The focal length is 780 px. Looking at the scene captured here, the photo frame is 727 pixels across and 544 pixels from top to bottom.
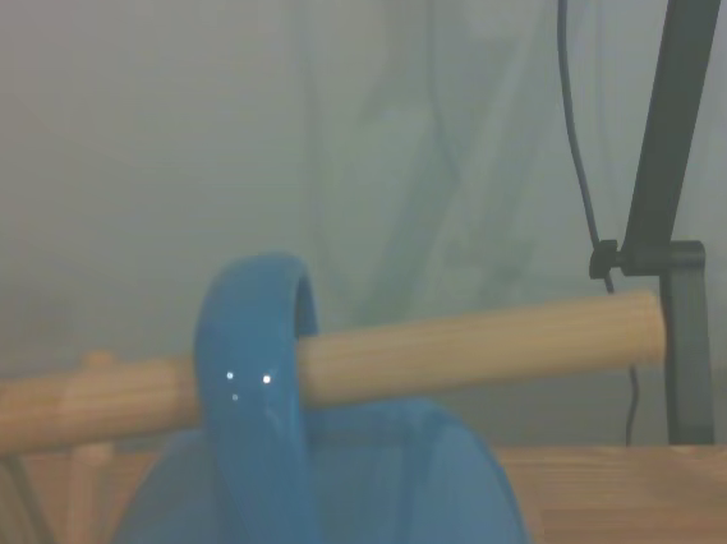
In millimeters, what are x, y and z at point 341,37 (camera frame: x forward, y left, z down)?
(604, 16, -179)

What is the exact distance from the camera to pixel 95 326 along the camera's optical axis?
0.80m

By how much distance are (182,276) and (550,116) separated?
0.37m

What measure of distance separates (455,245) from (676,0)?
32.3 centimetres

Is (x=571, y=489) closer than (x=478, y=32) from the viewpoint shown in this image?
Yes

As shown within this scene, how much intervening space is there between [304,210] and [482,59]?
206 millimetres

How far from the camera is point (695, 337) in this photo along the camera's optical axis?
1.836 feet

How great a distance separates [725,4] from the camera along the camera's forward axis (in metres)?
0.60

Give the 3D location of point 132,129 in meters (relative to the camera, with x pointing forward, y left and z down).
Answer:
(0.653, 0.189, -0.117)

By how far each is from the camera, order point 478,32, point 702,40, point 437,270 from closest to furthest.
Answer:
point 702,40 < point 478,32 < point 437,270

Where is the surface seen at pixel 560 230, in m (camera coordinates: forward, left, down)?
(0.734, -0.184, -0.039)

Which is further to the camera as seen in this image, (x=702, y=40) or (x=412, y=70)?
(x=412, y=70)

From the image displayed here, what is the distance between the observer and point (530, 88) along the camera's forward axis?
63.6 centimetres

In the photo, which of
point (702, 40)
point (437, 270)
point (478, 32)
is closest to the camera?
point (702, 40)

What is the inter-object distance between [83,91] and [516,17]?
34.1 cm

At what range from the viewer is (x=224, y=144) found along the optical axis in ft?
2.18

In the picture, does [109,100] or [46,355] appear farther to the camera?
[46,355]

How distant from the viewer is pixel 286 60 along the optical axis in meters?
0.61

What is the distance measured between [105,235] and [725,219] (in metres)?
0.58

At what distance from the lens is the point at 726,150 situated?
0.69 meters

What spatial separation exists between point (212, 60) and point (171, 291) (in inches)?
9.94

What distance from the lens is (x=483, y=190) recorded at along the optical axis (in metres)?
0.70

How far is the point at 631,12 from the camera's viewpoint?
60.3cm
